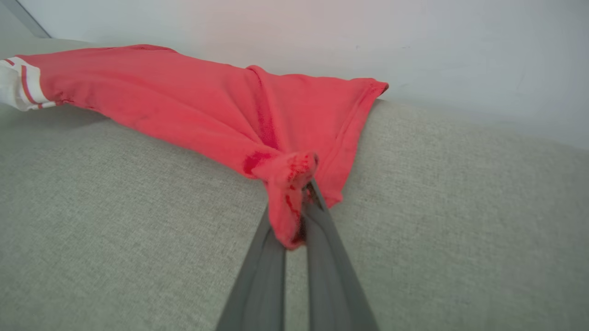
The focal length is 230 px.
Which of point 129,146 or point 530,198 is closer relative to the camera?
point 530,198

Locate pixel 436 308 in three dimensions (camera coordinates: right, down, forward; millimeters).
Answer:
(84, 85, 128)

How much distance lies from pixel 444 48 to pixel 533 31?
0.097 metres

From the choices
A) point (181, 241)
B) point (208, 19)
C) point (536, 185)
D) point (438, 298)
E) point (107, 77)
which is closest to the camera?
point (438, 298)

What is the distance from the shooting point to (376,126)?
8.56 inches

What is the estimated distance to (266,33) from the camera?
1.274 ft

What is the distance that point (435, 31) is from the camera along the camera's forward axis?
0.295 metres

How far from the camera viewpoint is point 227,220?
16.1 cm

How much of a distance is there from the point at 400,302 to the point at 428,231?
0.171 feet

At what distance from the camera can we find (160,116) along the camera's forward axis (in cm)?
16.9

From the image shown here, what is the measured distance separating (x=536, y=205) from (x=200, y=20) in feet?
1.744

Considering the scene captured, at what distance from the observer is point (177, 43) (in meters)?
0.482

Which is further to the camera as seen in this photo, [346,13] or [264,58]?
[264,58]

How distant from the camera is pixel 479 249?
14.6cm

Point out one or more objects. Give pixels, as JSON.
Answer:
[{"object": "garment", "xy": [221, 115]}]

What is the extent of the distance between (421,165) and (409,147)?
20 mm

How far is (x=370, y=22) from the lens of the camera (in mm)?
316

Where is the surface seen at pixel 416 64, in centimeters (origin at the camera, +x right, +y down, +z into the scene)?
(18.8, -15.1, 33.8)
